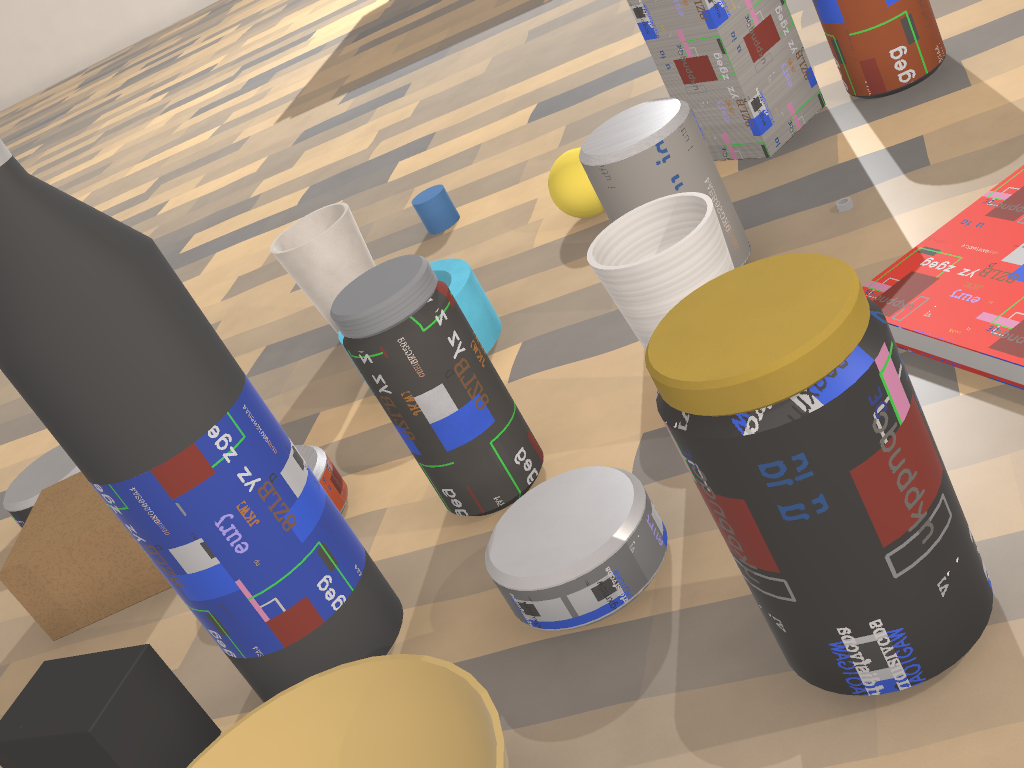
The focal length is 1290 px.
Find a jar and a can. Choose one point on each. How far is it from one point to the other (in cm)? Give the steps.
Jar: pixel (437, 386), depth ≈ 67.3 cm
Can: pixel (576, 548), depth ≈ 59.1 cm
Offset in the image plane ≈ 10.1 cm
Depth offset = 67.3 − 59.1 = 8.2 cm
Total distance = √(offset in the image plane² + depth offset²) = √(10.1² + 8.2²) = 13.0 cm
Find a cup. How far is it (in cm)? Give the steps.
Pixel: (323, 254)
Edges: (302, 290), (363, 240)
Size in pixels = √((363 − 302)² + (290 − 240)²) = 79 px
True size ≈ 6.1 cm
Distance from the camera = focal length × true size ÷ size in pixels = 1290 × 6.1 ÷ 79 = 99.6 cm
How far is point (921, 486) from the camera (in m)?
0.447
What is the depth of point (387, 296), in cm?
65.6
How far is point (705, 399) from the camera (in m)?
0.426
